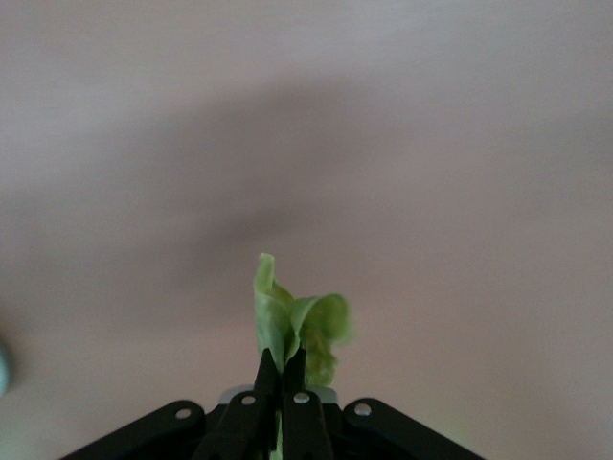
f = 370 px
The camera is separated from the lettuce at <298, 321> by 14.5 centimeters.
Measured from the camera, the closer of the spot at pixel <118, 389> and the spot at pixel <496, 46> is the spot at pixel <496, 46>.
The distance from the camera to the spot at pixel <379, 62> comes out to 35.2 centimeters.
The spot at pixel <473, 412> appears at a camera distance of 53.5 centimeters.
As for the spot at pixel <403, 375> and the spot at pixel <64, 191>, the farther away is the spot at pixel <403, 375>.
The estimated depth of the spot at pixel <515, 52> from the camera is 33.9 centimeters.
